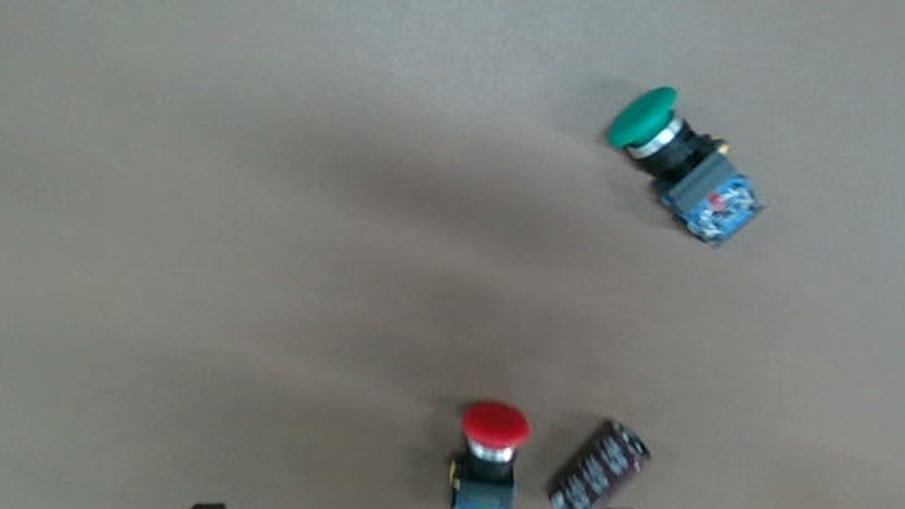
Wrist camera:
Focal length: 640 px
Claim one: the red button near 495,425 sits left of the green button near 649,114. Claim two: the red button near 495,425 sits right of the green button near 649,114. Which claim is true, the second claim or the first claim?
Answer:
The first claim.
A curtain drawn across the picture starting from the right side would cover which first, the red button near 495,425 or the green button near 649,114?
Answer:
The green button.
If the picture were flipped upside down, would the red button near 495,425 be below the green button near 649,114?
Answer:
No.
